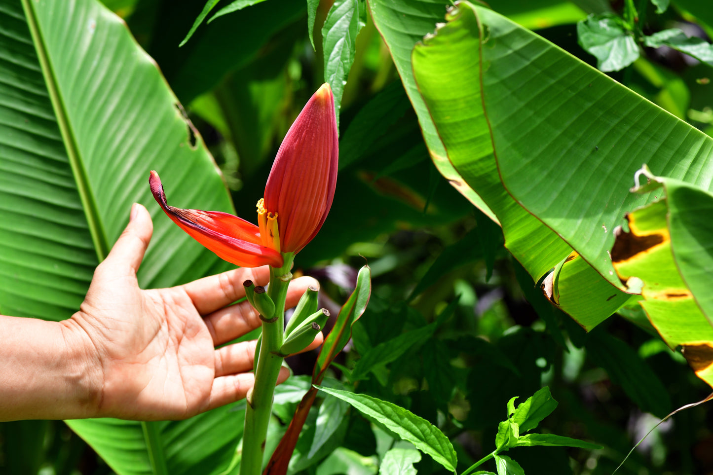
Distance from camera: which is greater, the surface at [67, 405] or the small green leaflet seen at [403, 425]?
Probably the surface at [67, 405].

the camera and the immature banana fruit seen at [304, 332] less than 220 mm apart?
no

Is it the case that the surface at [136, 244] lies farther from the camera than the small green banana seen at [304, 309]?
yes

